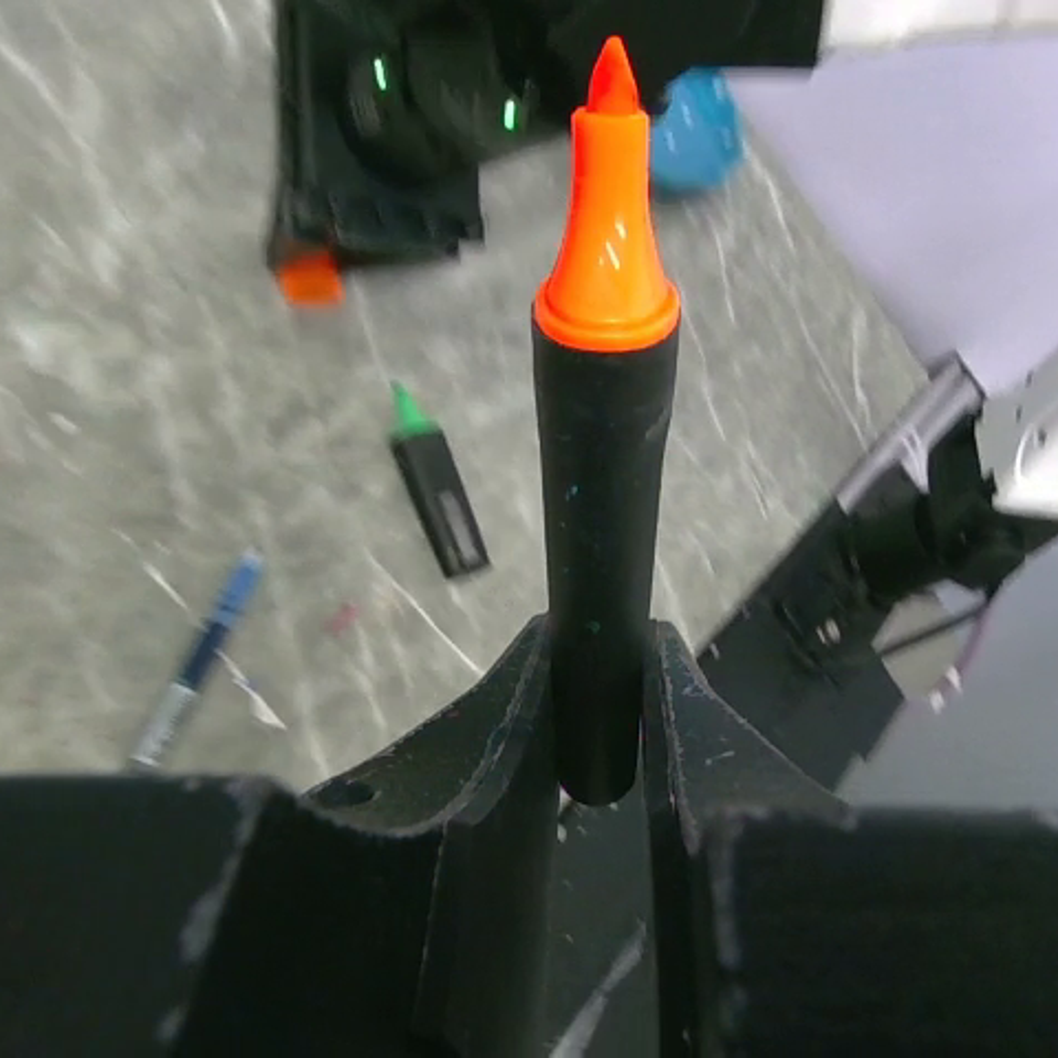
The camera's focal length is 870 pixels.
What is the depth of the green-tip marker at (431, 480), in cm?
42.4
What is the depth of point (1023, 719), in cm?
64.6
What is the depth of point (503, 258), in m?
0.501
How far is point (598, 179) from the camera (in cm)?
8.4
